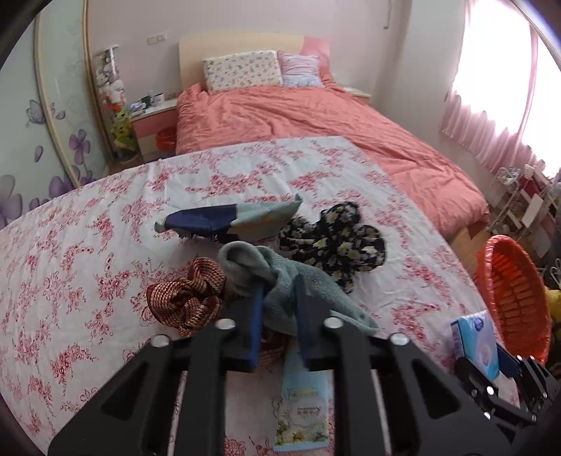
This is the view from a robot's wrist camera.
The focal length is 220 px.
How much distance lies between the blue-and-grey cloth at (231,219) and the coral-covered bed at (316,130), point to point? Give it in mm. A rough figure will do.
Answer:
roughly 1025 millimetres
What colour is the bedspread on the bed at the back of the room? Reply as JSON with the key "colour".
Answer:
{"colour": "coral pink"}
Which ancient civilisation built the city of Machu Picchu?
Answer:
The Inca civilisation built Machu Picchu.
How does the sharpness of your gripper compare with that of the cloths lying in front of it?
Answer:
The gripper is dark and blurred, while the cloths look sharper.
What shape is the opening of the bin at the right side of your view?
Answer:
Round
